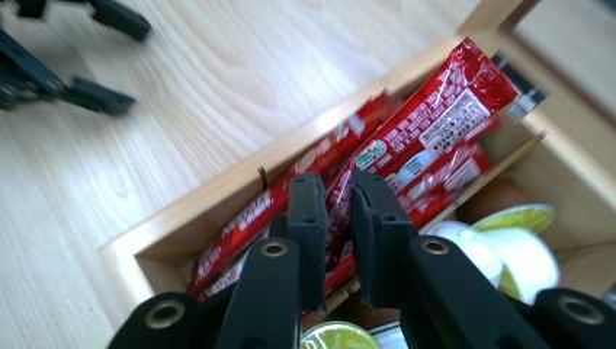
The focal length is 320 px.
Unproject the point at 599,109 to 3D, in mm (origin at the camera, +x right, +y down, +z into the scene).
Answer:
(154, -34, 166)

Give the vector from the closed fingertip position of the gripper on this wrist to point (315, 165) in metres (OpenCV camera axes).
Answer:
(-0.005, -0.011, 0.042)

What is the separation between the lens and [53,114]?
0.240 metres

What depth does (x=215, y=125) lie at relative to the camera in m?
0.245

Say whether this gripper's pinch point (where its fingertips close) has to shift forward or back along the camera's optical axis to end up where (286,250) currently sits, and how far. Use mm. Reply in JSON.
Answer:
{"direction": "back", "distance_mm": 43}

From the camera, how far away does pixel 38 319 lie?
0.627 feet

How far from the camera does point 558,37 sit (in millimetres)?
303

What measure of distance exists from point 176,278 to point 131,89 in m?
0.165

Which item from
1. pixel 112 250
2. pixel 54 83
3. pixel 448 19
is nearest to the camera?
pixel 112 250

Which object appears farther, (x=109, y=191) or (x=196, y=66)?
(x=196, y=66)

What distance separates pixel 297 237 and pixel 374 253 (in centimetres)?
1.9

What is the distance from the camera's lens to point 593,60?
0.295 metres

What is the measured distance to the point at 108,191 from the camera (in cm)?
22.1

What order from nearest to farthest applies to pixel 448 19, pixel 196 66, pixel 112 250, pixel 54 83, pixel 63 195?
pixel 112 250
pixel 54 83
pixel 63 195
pixel 196 66
pixel 448 19

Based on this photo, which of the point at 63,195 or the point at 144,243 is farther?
the point at 63,195

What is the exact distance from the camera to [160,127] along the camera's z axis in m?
0.241

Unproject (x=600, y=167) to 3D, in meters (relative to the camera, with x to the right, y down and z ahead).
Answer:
(0.155, -0.003, 0.166)

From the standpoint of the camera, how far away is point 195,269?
17.4 cm

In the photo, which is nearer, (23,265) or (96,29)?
(23,265)

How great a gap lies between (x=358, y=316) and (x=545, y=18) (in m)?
0.344

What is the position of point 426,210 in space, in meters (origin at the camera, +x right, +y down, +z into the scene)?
(0.058, 0.018, 0.155)

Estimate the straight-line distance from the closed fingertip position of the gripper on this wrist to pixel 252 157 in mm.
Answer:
59

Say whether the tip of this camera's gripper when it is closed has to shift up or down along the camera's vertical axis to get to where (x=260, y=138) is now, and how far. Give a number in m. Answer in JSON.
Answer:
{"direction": "up", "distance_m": 0.034}

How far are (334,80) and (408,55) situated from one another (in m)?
0.074

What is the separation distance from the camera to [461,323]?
1.93 inches

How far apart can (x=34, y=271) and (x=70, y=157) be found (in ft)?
0.260

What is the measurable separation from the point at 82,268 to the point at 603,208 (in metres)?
0.307
